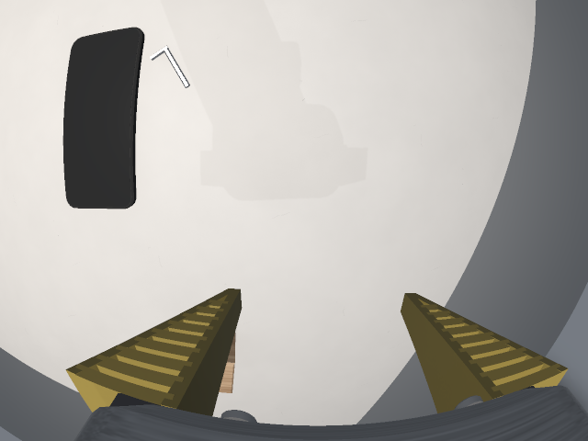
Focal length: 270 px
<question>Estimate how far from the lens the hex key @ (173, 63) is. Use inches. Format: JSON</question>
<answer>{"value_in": 6.4}</answer>
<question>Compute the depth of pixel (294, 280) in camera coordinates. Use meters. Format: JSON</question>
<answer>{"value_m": 0.230}</answer>
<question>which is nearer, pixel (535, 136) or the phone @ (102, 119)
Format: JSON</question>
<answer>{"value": "phone @ (102, 119)"}</answer>
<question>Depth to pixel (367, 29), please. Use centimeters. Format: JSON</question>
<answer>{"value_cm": 17.8}</answer>
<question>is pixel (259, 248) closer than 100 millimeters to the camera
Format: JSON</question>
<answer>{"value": false}</answer>
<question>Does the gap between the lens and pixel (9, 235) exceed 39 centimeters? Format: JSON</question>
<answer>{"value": false}</answer>
